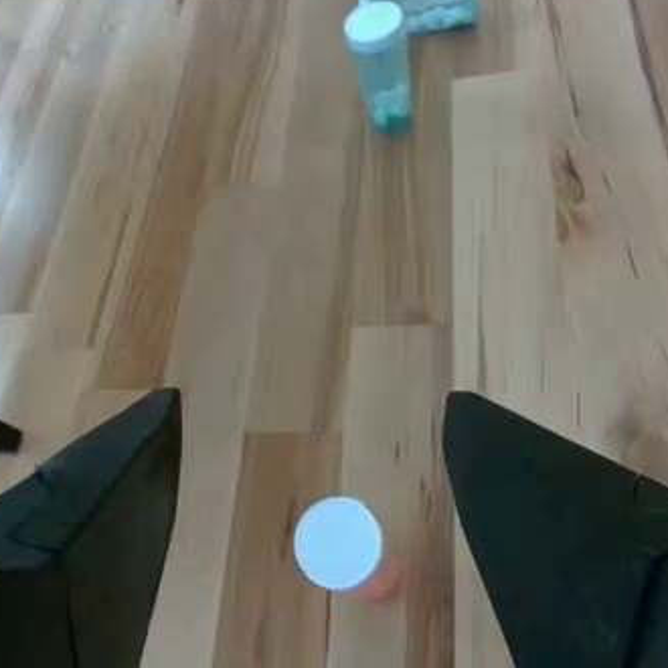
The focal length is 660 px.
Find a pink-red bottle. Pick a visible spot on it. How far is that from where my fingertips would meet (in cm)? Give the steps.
Where the fingertips would meet: pixel (326, 424), depth ~ 11.0 cm
Pink-red bottle: pixel (337, 549), depth ~ 19.1 cm
Ahead = object depth - fingertip depth = 19.1 - 11.0 = 8.1 cm
Right of the fingertips ~ 1.1 cm
Down from the fingertips ~ 5.1 cm
Distance = sqrt(ahead**2 + right**2 + down**2) = sqrt(8.1**2 + 1.1**2 + 5.1**2) = 9.6 cm
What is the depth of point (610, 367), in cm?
25.1
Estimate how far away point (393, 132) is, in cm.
34.0
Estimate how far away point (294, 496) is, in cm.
26.6
